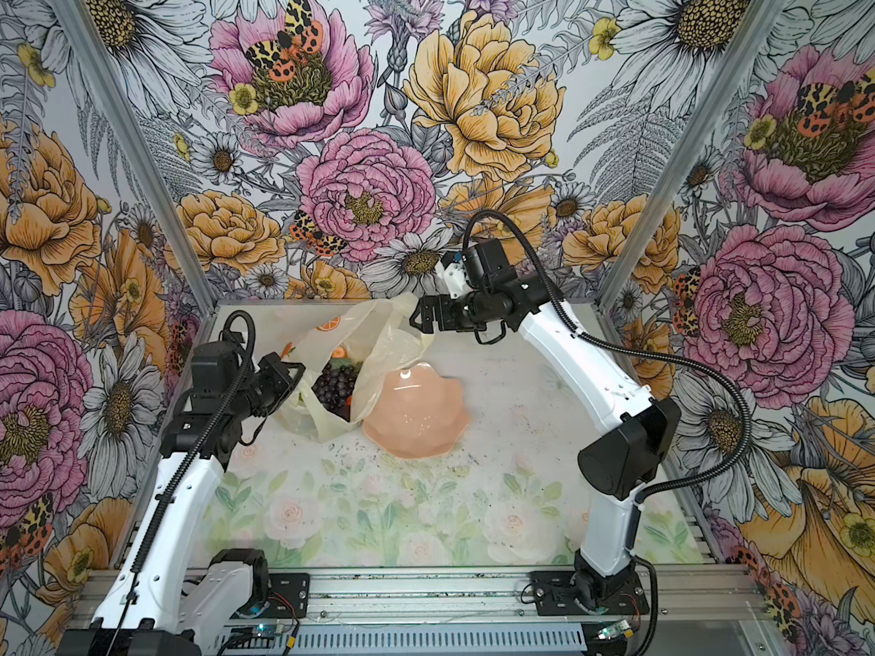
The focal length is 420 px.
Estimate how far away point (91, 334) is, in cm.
79.2
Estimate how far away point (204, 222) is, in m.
1.079
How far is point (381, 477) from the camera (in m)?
0.902
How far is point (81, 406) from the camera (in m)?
0.764
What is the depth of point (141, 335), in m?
0.951
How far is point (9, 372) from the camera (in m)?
0.616
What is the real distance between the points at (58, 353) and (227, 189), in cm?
52.0
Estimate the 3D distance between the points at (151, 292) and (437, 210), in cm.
73.0
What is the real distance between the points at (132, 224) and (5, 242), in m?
0.327
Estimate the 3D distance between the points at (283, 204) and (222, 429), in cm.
68.8
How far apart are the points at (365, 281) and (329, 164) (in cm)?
36.4
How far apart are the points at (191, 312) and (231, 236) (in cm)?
25.9
